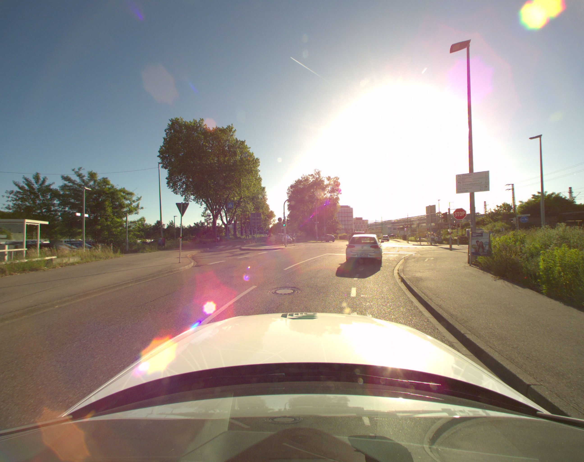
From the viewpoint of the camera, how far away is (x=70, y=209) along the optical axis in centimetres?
1725

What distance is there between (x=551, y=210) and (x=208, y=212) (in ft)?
215

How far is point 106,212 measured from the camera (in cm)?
1817

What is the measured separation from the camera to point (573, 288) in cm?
396

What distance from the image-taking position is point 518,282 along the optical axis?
5.41m

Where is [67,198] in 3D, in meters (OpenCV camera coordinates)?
(-17.62, -2.37, 16.82)

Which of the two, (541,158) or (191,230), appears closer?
(541,158)

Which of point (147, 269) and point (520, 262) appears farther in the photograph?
point (147, 269)

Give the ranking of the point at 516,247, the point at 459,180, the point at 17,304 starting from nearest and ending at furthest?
1. the point at 17,304
2. the point at 516,247
3. the point at 459,180

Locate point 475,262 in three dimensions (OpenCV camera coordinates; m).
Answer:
(6.19, 1.11, 7.57)

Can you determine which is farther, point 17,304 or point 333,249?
point 333,249

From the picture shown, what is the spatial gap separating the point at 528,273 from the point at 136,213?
27725 millimetres

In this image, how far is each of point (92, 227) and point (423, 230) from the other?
70692 millimetres

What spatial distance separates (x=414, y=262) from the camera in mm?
10453

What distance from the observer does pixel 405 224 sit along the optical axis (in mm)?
59588

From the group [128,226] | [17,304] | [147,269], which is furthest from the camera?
[128,226]

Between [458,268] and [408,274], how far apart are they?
211 cm

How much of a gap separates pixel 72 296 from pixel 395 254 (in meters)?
15.0

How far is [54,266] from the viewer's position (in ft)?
32.4

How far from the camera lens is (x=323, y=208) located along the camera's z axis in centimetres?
6424

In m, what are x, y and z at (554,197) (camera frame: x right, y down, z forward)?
(49.22, -6.10, 41.65)

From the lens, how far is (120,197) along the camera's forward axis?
718 inches

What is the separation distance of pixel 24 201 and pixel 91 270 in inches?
479
